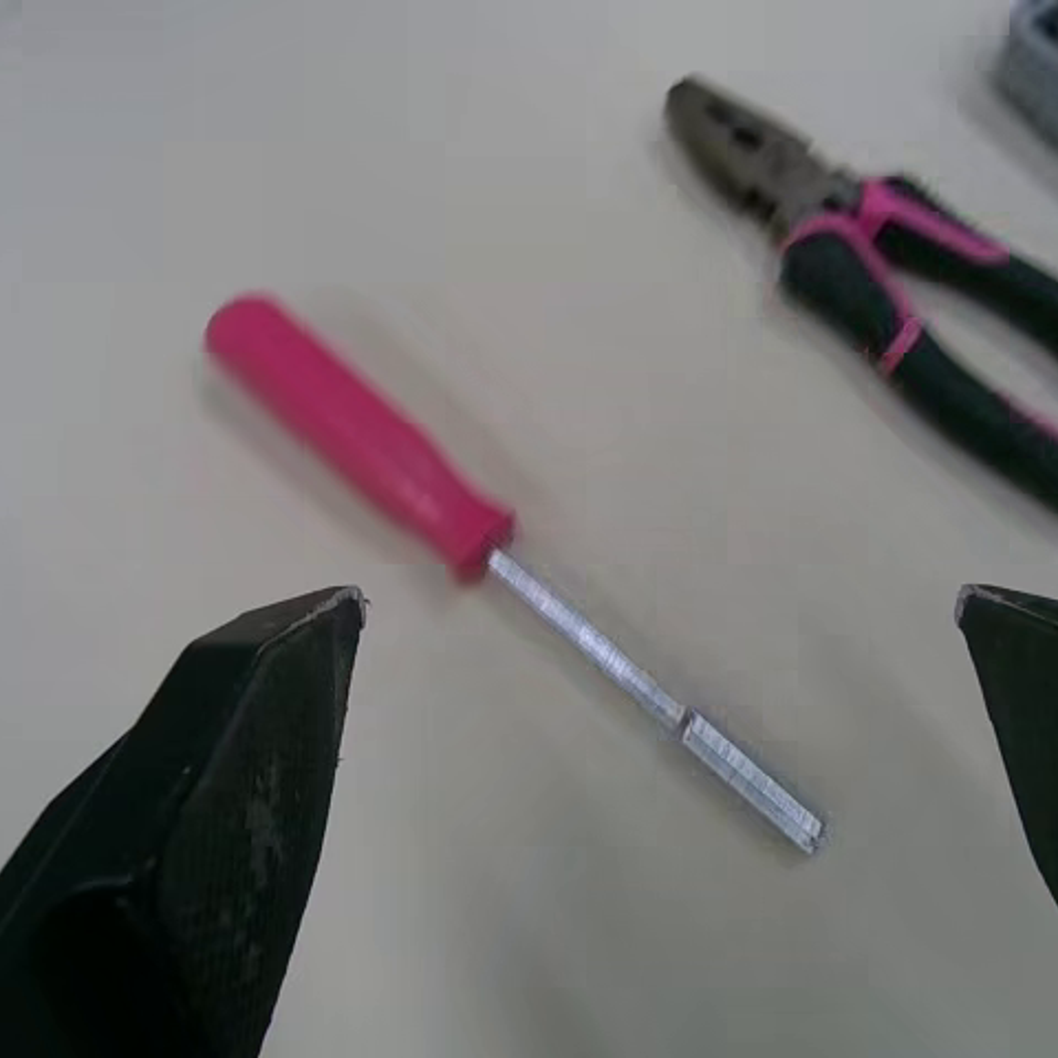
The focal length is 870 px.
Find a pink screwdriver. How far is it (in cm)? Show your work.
Location: (309, 386)
Opposite edges: (223, 309), (817, 848)
Apparent size = √((817 − 223)² + (848 − 309)²) = 802 px
Physical size ≈ 17.3 cm
Distance from the camera = focal length × physical size ÷ apparent size = 870 × 17.3 ÷ 802 = 18.8 cm
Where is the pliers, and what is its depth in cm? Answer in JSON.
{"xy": [843, 225], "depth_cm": 21.4}
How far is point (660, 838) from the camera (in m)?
0.17
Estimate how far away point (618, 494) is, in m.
0.21
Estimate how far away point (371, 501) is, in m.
0.19
